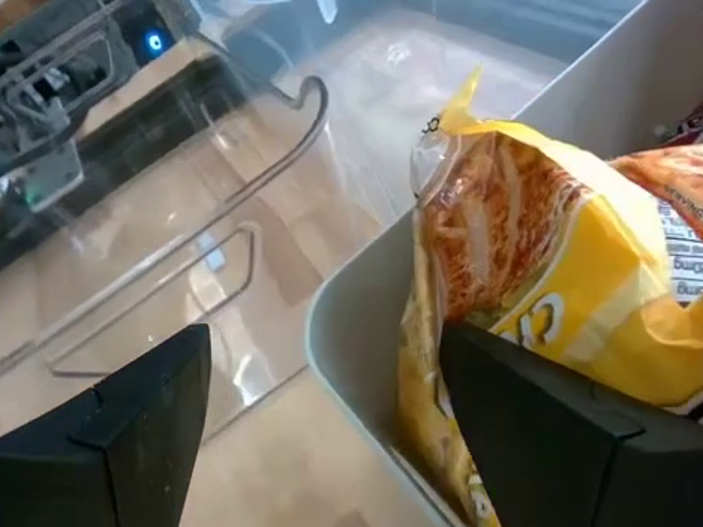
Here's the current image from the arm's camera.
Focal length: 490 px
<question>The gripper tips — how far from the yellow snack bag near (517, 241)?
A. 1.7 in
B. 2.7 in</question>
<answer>A</answer>
